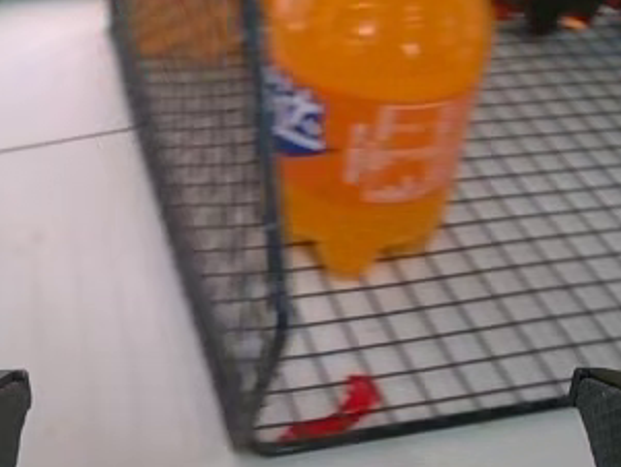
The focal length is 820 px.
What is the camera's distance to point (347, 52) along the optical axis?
8.63 inches

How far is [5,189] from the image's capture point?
285 mm

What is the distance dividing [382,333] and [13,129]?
0.17m

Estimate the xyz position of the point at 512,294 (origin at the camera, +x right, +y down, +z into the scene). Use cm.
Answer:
(6.4, 2.0, 27.0)

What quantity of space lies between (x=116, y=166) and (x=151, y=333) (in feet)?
0.29

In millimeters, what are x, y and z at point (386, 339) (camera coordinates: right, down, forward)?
(23, 32, 248)

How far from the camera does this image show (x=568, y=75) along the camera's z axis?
390 mm

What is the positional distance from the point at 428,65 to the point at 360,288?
0.247 ft

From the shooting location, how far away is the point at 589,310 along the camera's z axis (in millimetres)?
267

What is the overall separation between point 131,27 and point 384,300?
147 mm

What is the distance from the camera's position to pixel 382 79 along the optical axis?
0.22 meters

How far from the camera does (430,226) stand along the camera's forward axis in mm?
264

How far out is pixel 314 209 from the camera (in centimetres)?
24.8

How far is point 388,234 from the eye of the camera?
0.26 metres

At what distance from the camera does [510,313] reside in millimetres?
263

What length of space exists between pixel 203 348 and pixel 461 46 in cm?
10.8

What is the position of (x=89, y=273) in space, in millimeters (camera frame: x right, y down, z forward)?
(-70, 13, 256)
